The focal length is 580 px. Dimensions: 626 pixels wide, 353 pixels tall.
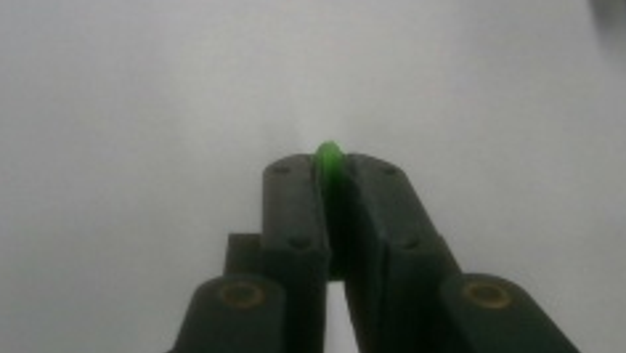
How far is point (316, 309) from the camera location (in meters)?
0.072

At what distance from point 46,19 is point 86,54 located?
0.042 feet

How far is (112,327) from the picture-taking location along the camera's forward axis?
131 mm

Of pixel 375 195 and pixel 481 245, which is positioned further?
pixel 481 245

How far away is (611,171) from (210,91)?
3.76 inches

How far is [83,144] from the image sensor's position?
132mm

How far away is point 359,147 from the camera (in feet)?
0.447

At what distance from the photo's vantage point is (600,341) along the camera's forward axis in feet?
0.452

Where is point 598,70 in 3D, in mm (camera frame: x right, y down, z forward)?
(67, -25, 140)

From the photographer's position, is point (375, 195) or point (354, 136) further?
point (354, 136)

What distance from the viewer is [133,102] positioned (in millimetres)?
133

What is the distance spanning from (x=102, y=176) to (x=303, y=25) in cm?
5.9

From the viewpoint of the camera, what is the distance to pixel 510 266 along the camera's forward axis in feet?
0.449

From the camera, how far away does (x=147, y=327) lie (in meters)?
0.132

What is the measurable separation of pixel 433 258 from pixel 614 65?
95mm

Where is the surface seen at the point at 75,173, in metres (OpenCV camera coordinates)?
(-0.056, -0.001, 0.132)
